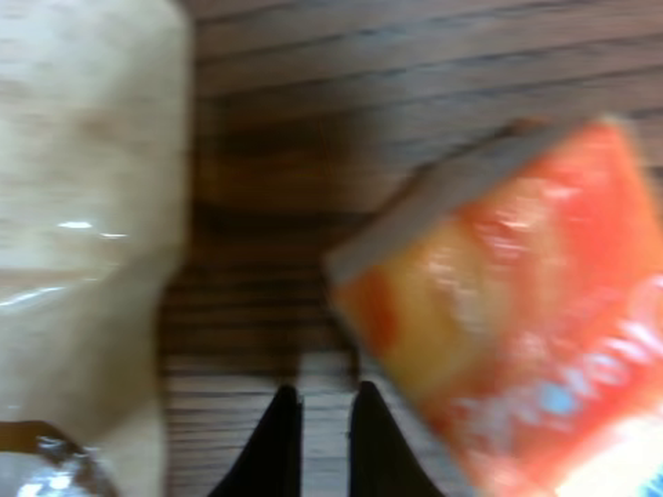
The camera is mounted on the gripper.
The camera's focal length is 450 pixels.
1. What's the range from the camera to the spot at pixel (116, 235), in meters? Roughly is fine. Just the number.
0.07
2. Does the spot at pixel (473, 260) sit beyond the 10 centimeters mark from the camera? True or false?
False
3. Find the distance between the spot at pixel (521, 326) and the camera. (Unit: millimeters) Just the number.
74
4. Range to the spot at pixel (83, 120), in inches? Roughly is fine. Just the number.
3
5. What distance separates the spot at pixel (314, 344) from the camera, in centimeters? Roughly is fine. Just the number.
10
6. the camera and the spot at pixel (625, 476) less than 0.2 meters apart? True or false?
True
